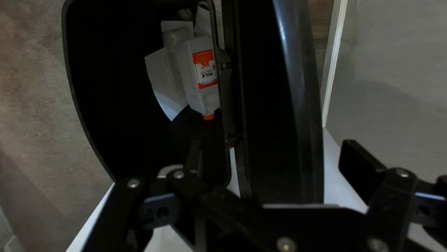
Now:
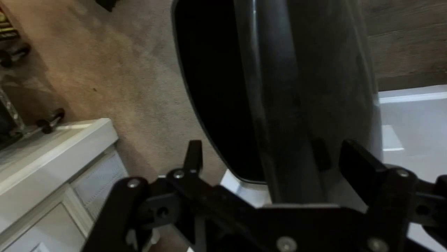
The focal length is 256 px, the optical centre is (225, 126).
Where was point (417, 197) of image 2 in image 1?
on the gripper
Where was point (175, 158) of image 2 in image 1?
[58, 164]
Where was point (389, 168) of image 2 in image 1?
on the gripper
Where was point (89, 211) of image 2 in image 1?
out of view
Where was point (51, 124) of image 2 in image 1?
out of view
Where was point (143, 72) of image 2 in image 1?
[26, 62]
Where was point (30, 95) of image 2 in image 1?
out of view
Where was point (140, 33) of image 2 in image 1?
[28, 18]
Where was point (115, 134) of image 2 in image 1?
out of view
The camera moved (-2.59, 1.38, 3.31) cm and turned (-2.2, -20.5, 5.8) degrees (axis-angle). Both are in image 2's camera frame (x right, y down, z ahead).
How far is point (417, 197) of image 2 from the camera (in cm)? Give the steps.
In image 1: it moves with the camera, so can't triangulate
Depth by eye ≈ 10.9 cm
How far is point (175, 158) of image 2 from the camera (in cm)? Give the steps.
In image 1: (58, 164)
Lens distortion: small
Corrected for the turn = (58, 164) rotated by (2.2, 20.5, -5.8) degrees = (171, 159)
Disparity in x = 171 - 175 = -4 px, too small to triangulate
Depth by eye ≈ 136.4 cm
